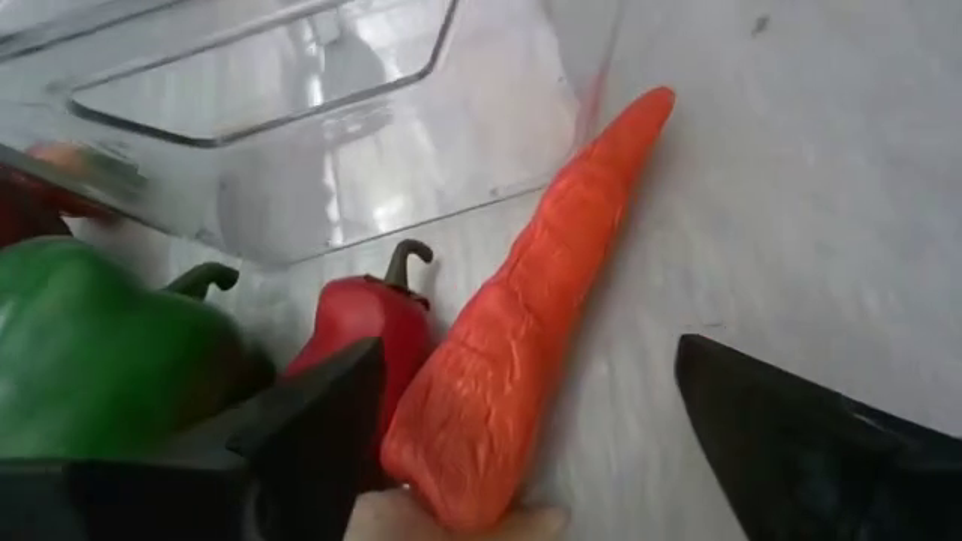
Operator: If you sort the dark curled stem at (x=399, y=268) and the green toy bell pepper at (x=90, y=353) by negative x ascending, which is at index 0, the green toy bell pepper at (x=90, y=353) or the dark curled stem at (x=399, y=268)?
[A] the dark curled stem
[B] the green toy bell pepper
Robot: A
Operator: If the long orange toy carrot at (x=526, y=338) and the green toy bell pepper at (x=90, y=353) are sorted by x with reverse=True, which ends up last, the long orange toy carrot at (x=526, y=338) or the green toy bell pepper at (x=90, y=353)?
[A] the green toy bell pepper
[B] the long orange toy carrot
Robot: A
